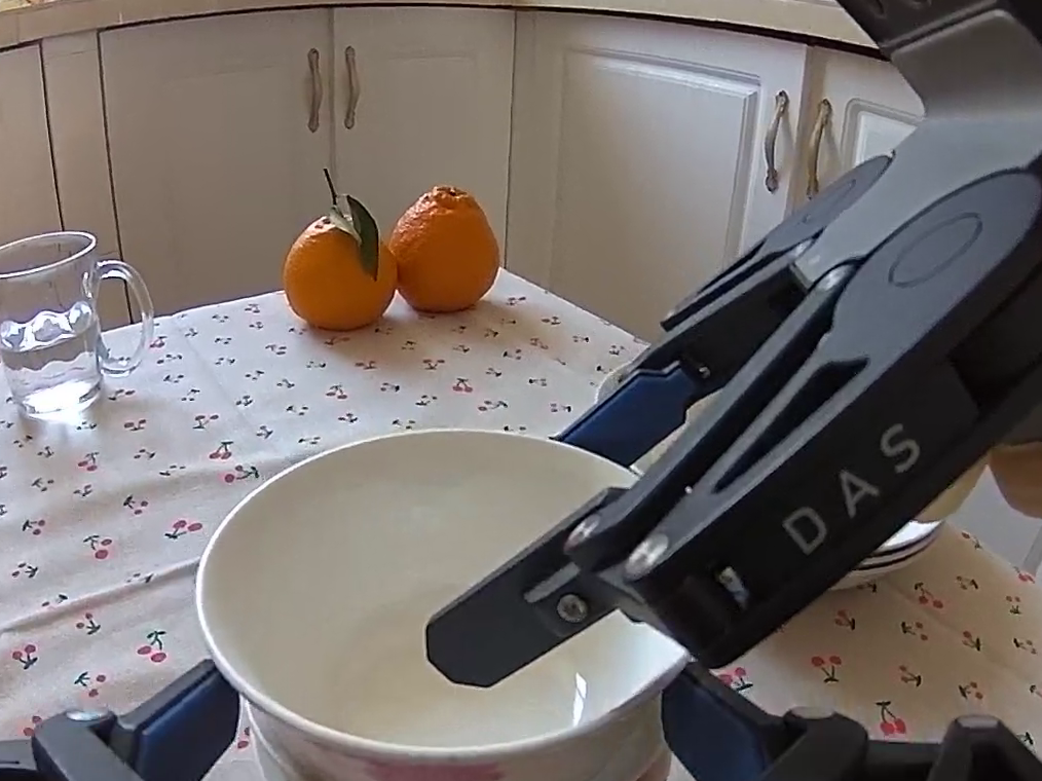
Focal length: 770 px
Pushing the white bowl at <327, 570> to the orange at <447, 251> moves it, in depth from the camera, farther
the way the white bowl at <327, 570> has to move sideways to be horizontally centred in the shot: right.
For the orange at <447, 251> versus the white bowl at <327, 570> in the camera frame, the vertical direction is up.
